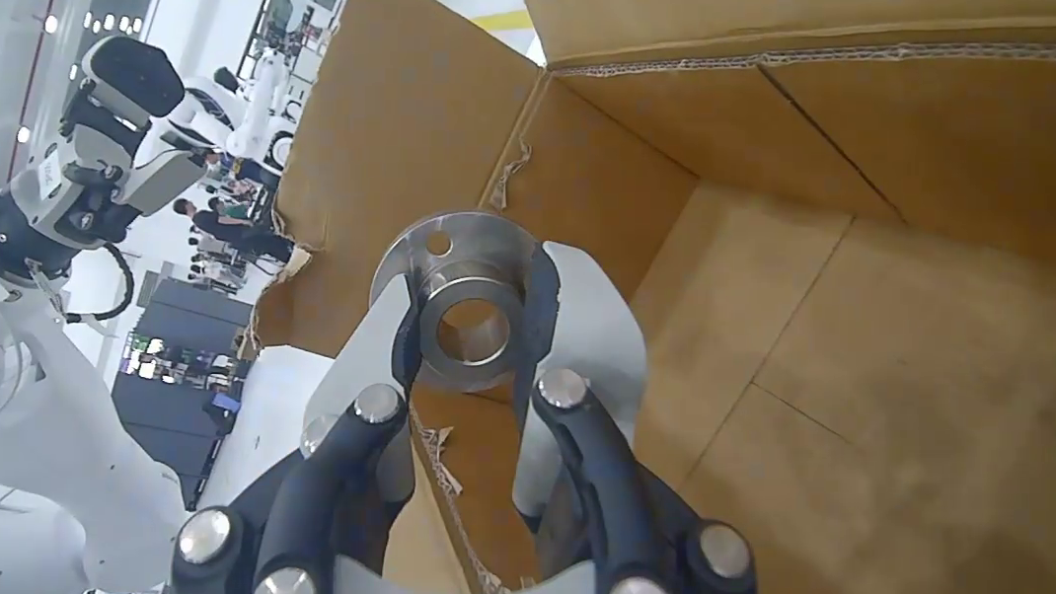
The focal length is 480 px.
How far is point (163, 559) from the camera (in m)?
0.440
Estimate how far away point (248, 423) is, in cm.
456.3
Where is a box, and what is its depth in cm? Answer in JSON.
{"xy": [823, 110], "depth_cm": 16.2}
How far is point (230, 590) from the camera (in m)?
0.062
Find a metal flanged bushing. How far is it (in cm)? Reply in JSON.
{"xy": [464, 265], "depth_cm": 13.0}
